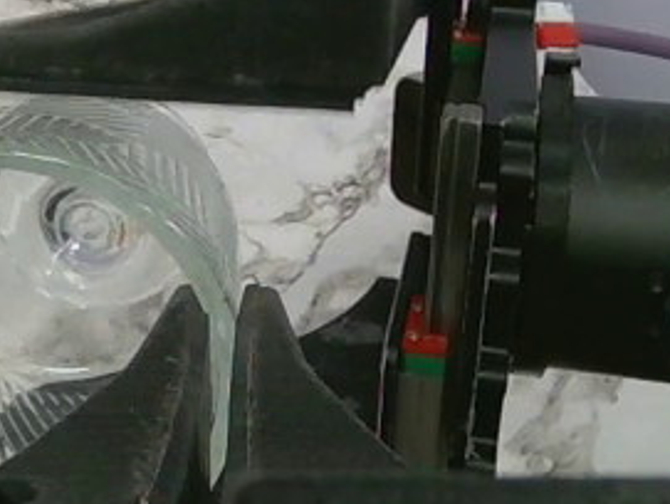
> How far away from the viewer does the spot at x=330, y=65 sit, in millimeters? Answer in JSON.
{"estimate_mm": 150}
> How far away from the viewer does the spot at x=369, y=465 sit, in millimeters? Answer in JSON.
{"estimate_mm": 83}
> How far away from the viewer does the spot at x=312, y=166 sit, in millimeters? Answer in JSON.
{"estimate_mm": 458}
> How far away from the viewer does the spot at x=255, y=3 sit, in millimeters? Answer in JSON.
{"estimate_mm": 147}
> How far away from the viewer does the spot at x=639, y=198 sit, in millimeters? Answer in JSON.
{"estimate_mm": 176}
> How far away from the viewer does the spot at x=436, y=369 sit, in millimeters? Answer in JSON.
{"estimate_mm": 171}
